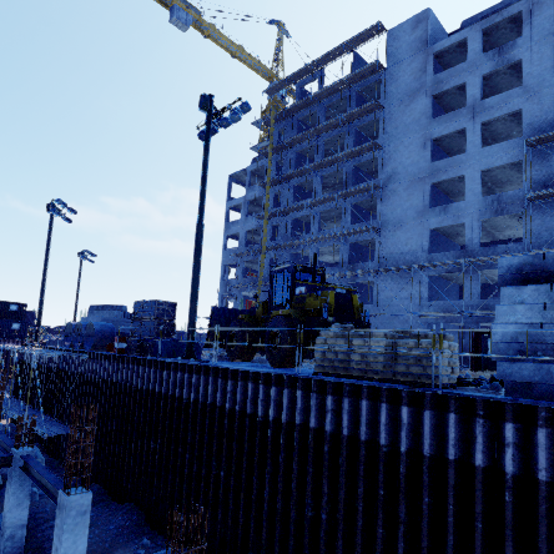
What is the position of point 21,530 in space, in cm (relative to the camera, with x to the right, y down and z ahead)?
(-854, 851, 1260)

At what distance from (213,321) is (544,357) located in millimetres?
15570

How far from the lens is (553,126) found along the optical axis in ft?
96.3

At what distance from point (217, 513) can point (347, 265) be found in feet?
98.6

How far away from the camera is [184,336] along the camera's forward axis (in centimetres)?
4914

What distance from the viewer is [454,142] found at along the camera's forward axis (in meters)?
37.1

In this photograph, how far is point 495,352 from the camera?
8.06 metres

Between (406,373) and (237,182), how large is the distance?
50991 millimetres

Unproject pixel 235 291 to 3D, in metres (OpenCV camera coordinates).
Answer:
(-5.38, 2.03, 51.09)

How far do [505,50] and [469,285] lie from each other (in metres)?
18.5

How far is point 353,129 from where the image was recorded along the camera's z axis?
42147 millimetres

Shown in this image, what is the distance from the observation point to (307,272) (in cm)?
1608

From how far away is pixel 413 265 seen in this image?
32.7 m

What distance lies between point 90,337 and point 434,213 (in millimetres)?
28049

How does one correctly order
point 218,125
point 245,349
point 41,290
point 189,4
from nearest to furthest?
point 245,349 < point 218,125 < point 41,290 < point 189,4

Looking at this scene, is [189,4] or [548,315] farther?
[189,4]

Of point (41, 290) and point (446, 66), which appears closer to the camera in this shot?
point (41, 290)

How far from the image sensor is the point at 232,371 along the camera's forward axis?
1261cm

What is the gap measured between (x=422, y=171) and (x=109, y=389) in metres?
30.5

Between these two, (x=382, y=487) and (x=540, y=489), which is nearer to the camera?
(x=540, y=489)

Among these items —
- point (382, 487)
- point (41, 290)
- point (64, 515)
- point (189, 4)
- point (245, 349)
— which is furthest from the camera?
point (189, 4)

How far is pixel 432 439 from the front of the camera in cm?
793

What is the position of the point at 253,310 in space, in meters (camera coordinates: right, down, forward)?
(-1.10, 1.62, 18.70)
